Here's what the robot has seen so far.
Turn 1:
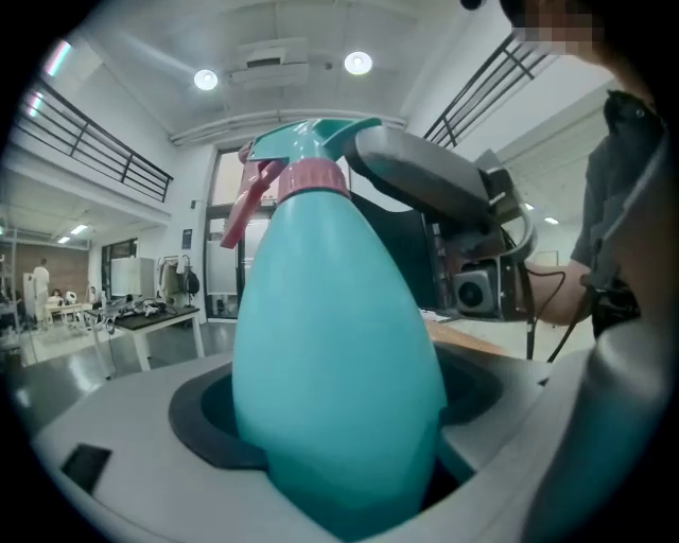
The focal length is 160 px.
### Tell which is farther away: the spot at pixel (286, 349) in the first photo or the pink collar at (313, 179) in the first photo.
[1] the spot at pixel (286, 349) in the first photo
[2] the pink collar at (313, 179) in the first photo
[2] the pink collar at (313, 179) in the first photo

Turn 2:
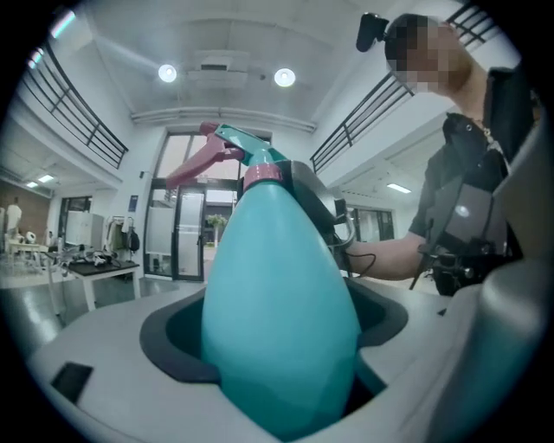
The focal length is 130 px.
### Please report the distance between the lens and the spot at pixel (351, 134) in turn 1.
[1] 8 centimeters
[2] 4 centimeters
[1] 8 centimeters

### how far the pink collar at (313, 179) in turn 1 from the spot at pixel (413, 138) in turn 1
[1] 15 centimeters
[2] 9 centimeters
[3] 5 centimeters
[3] 5 centimeters

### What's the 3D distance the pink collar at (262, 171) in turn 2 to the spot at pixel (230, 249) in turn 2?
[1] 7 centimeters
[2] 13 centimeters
[1] 7 centimeters

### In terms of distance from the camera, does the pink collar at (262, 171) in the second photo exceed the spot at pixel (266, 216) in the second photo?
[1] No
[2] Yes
[2] Yes

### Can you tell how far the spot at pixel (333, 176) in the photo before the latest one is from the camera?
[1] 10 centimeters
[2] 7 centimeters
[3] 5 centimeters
[2] 7 centimeters

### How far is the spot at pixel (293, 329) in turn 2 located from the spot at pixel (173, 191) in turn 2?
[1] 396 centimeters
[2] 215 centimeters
[1] 396 centimeters

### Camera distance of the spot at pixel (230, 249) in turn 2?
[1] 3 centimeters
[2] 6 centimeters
[2] 6 centimeters

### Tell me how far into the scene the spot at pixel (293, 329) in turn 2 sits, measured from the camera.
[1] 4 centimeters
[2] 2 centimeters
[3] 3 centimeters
[1] 4 centimeters

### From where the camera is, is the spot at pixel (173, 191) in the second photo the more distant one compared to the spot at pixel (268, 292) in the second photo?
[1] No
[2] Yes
[2] Yes

